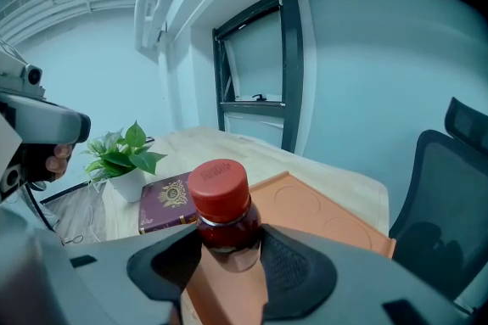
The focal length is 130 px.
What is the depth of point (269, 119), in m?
1.00
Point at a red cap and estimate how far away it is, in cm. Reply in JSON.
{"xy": [218, 183], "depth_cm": 7.3}
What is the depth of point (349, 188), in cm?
30.8
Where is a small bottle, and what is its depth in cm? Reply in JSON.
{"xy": [227, 216], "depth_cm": 7.4}
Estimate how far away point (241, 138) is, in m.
0.78
